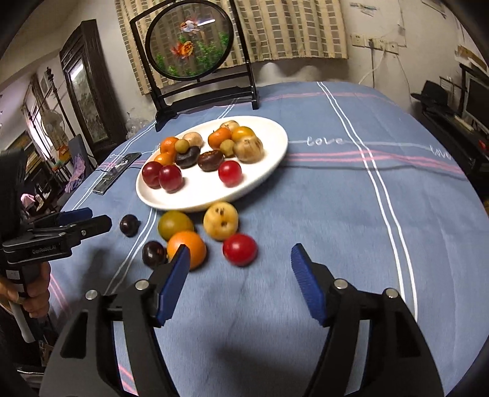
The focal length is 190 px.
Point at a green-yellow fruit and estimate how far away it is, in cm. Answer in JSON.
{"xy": [174, 222], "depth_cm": 19.2}
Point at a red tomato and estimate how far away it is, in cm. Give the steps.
Location: (240, 248)
Edges: (228, 260), (251, 237)
Size in pixels = sqrt((251 - 228)^2 + (260 - 237)^2) = 33 px
Physical size ≈ 2.9 cm
Distance = focal length * physical size / size in pixels = 190 * 2.9 / 33 = 16.7 cm
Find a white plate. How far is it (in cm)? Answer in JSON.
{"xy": [202, 189], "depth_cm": 26.2}
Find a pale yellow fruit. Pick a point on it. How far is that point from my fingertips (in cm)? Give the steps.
Where the fingertips would meet: pixel (243, 251), depth ≈ 12.9 cm
Pale yellow fruit: pixel (221, 218), depth ≈ 18.3 cm
Forward = object depth - fingertip depth = 18.3 - 12.9 = 5.4 cm
Right of the fingertips ≈ -2.1 cm
Down from the fingertips ≈ -1.8 cm
Straight-line distance = sqrt(forward^2 + right^2 + down^2) = sqrt(5.4^2 + (-2.1)^2 + (-1.8)^2) = 6.1 cm
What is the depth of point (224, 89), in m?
0.527
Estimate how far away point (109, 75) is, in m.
1.079
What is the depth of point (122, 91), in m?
1.204
